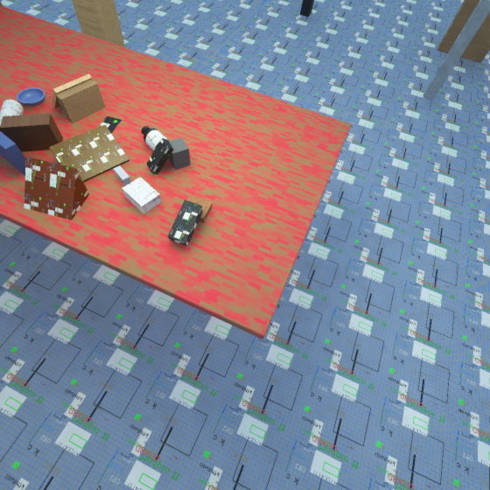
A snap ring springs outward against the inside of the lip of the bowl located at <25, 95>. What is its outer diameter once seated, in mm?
~76 millimeters
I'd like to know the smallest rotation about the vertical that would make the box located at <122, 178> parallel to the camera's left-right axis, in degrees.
~50°
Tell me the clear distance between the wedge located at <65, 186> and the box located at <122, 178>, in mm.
~92 millimeters
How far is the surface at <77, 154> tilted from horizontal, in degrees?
~22°
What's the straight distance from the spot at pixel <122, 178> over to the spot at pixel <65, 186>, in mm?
~147 millimeters
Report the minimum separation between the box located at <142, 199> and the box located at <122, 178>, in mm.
~28 millimeters
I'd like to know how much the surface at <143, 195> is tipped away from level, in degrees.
~0°
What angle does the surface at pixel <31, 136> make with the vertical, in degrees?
~0°
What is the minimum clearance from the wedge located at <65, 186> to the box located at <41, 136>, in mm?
~135 millimeters
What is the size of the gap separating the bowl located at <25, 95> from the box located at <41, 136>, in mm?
~151 millimeters
